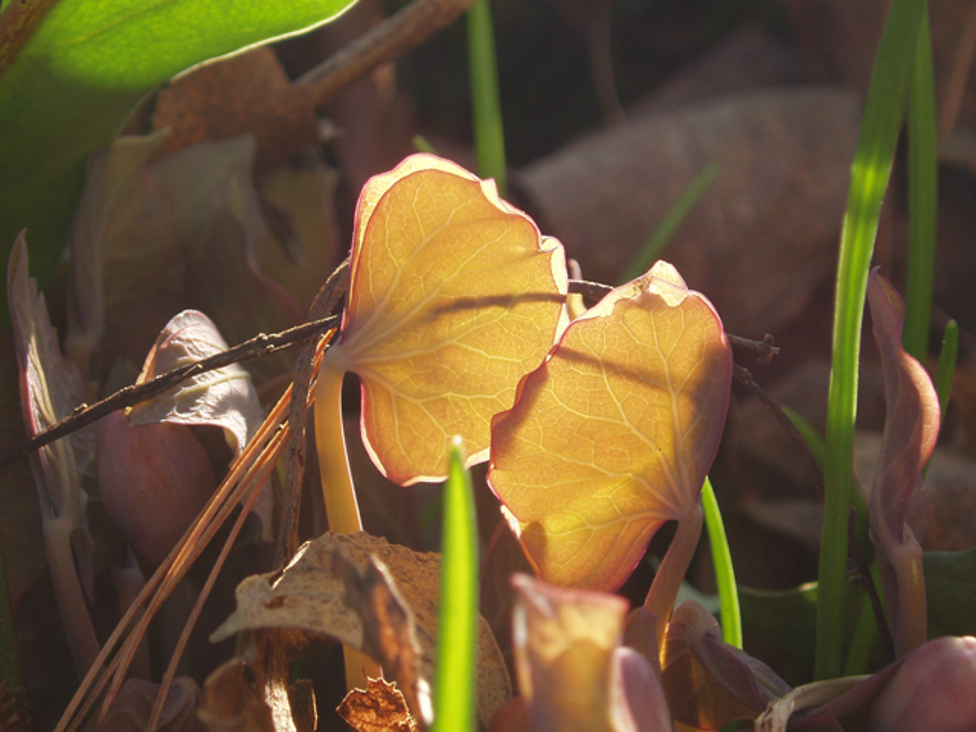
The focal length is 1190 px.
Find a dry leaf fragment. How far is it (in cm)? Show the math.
Pixel: (368, 612)
Edge pixels: (249, 578), (505, 670)
Size in the image = √((505 - 249)² + (670 - 578)²) = 272 px
Real size ≈ 2.6 cm
Depth = focal length × real size / size in the image = 1190 × 2.6 / 272 = 11.4 cm
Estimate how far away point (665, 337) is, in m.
0.13
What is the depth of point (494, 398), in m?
0.14
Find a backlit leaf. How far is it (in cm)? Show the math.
Pixel: (613, 430)
Edge pixels: (543, 577), (683, 284)
Size in the image = √((683 - 543)² + (577 - 284)²) = 325 px
Real size ≈ 3.6 cm
Depth = focal length × real size / size in the image = 1190 × 3.6 / 325 = 13.2 cm
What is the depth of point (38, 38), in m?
0.16
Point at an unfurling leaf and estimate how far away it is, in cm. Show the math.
Pixel: (902, 468)
Edge pixels: (874, 270), (905, 651)
Size in the image = √((905 - 874)² + (651 - 270)²) = 382 px
Real size ≈ 4.3 cm
Depth = focal length × real size / size in the image = 1190 × 4.3 / 382 = 13.4 cm
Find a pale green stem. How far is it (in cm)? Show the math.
Pixel: (337, 493)
Edge pixels: (322, 362), (362, 688)
Size in the image = √((362 - 322)² + (688 - 362)²) = 328 px
Real size ≈ 3.8 cm
Depth = focal length × real size / size in the image = 1190 × 3.8 / 328 = 13.8 cm
